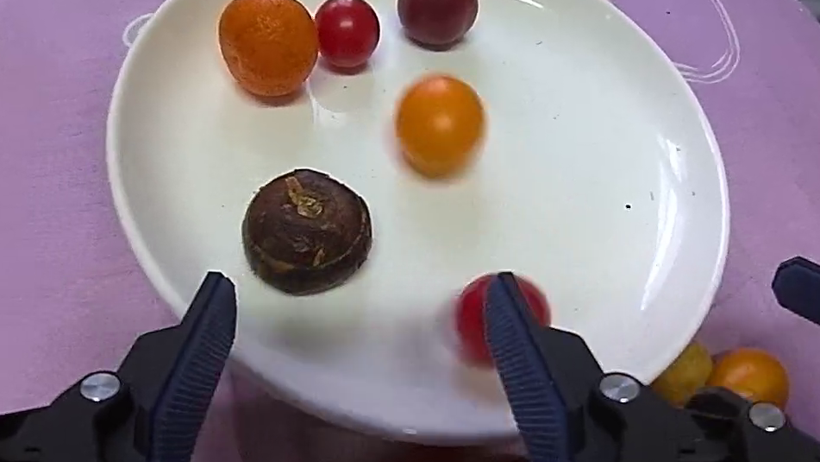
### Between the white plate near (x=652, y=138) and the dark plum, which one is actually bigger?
white plate

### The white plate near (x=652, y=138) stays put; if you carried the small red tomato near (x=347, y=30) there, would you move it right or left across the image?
right

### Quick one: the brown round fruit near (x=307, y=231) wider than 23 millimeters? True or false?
true

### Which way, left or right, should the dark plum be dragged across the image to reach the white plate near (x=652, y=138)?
right

